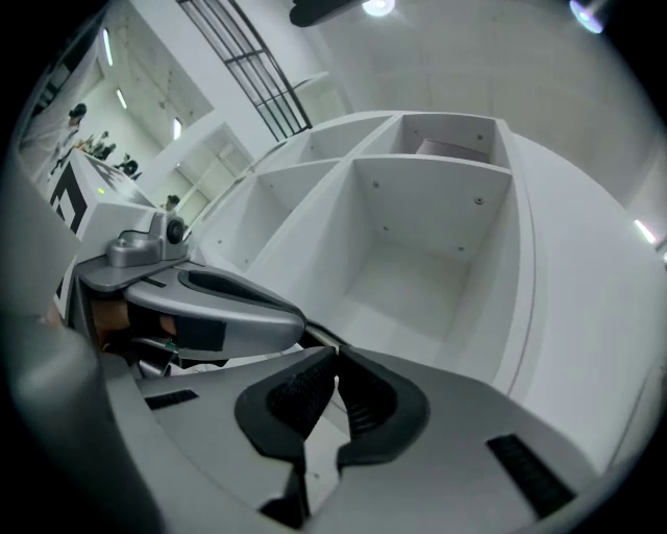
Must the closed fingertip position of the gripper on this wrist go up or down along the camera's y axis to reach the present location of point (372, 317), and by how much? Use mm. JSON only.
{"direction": "down", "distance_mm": 79}

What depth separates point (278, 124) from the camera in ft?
7.662

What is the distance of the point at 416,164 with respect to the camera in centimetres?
23.5

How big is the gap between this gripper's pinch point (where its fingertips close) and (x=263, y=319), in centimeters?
4.9

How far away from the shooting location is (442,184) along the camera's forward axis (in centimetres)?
23.5

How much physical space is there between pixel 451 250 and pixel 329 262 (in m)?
0.306

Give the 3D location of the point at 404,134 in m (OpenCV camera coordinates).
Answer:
(0.232, -0.445, 0.414)

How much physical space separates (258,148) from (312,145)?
2.176 m

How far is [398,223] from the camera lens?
381mm

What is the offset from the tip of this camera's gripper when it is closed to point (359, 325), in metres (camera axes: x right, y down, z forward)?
(0.068, 0.101, 0.289)

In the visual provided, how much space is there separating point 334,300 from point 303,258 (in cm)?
16.9

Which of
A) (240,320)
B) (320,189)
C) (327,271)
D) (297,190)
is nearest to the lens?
(240,320)

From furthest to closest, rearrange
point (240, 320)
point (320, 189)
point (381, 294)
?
point (381, 294)
point (320, 189)
point (240, 320)

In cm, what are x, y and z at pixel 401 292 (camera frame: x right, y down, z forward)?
(17.4, 6.8, 39.7)

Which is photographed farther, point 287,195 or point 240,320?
point 287,195

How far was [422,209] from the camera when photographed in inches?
12.04

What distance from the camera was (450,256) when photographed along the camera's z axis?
0.361 m

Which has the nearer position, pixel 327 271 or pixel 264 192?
pixel 327 271

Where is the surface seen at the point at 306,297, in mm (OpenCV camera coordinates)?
(-58, 63, 312)

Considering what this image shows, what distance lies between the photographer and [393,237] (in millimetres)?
435

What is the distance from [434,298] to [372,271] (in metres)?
0.183

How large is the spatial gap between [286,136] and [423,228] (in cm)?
350.1

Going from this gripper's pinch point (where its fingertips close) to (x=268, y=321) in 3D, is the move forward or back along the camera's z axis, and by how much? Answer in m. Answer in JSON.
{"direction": "back", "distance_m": 0.026}

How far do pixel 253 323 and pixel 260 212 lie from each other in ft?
2.188

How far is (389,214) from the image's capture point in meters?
0.371

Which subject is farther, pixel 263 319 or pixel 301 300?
pixel 301 300

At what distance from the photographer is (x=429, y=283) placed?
37.9 centimetres
